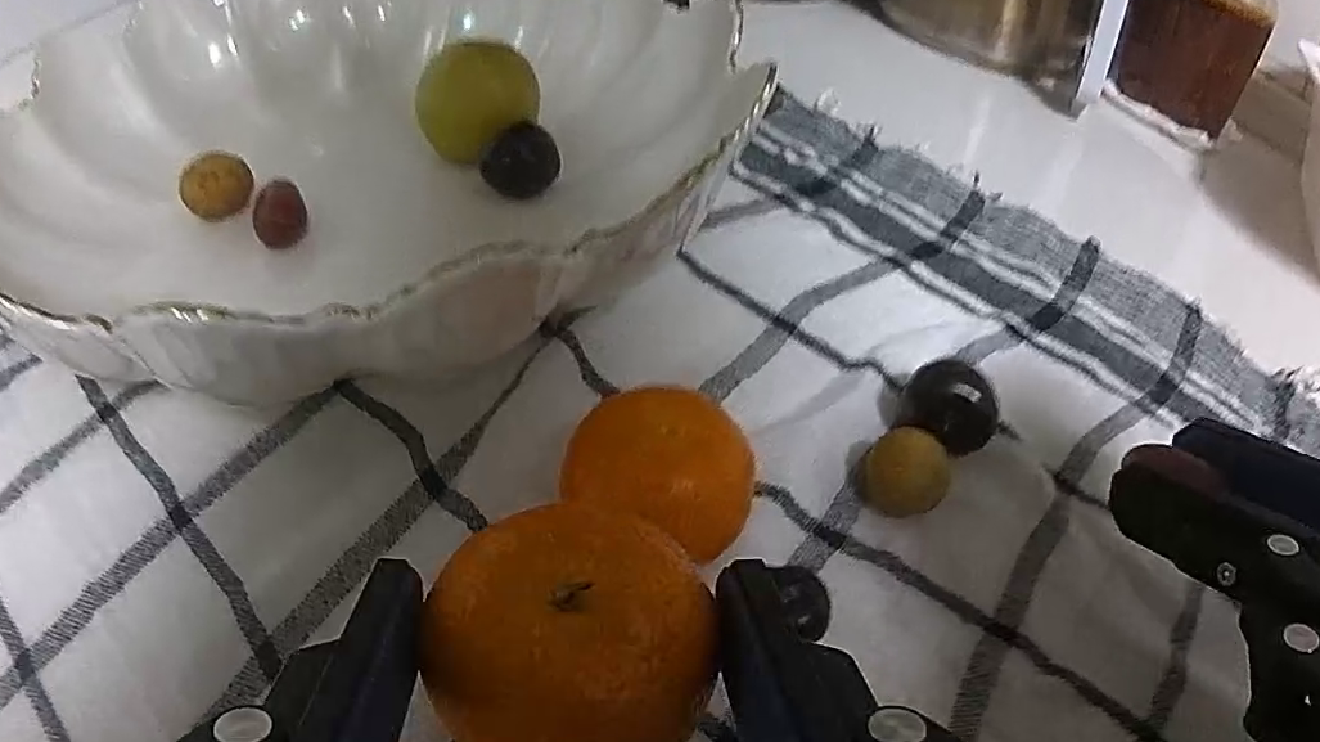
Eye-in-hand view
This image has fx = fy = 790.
**Which side edge of the frame is the yellow fruit at pixel (909, 468) farthest from: left or right?
[a] left
[b] right**
a

**Adding atmospheric haze in post, where far objects fade toward gray, which of the green fruit at pixel (473, 91) or the yellow fruit at pixel (909, 468) would fade more toward gray?
[a] the yellow fruit
[b] the green fruit**
b

**Turn this picture upside down. Is the green fruit at pixel (473, 91) then on the right or left of the yellow fruit at pixel (909, 468)?
[a] left
[b] right**
b

**With the camera turning rightward, would whatever is at the centre of the current view leave the shot earlier or later than the scalloped white bowl at pixel (294, 68)?
[a] earlier
[b] later**
b

**If the items were numbered upward starting from the bottom of the picture, which of the yellow fruit at pixel (909, 468) or the green fruit at pixel (473, 91) gets the smaller number?
[a] the yellow fruit
[b] the green fruit**
a

